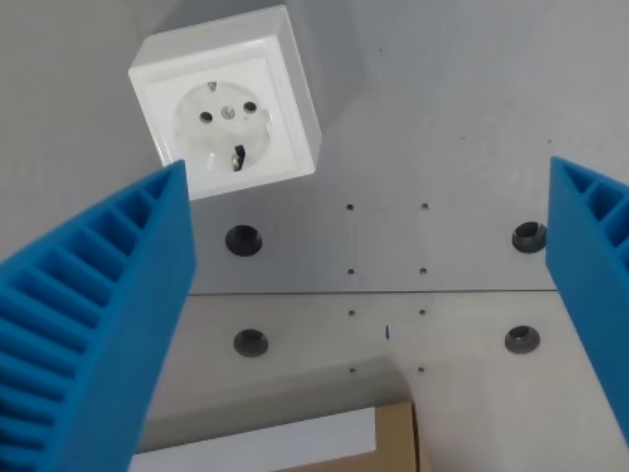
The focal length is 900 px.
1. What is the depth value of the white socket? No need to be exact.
approximately 364 mm
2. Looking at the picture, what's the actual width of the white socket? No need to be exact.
approximately 67 mm
